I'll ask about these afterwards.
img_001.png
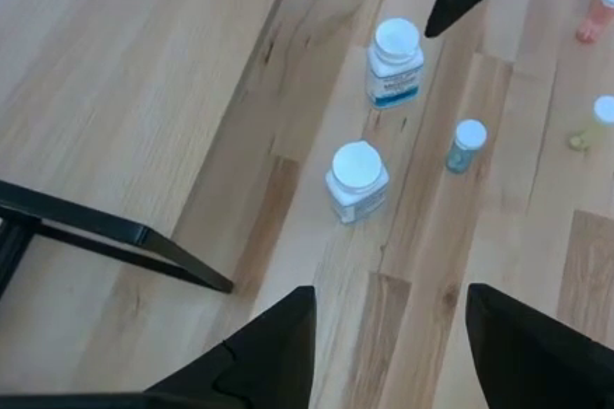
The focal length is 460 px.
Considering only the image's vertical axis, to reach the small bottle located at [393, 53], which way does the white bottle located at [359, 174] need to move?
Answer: Up.
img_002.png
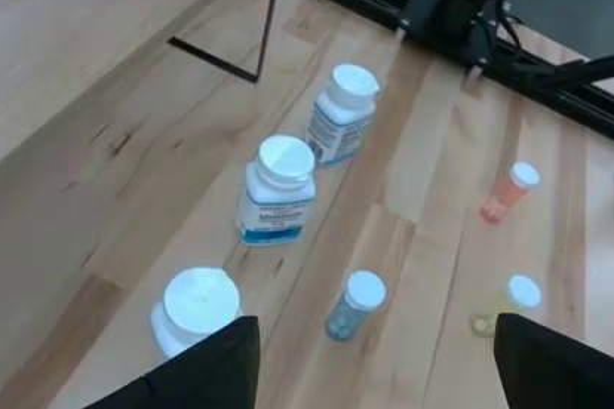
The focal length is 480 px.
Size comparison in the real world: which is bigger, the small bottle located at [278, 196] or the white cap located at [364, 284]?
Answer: The small bottle.
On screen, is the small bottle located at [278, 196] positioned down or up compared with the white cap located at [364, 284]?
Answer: Up.
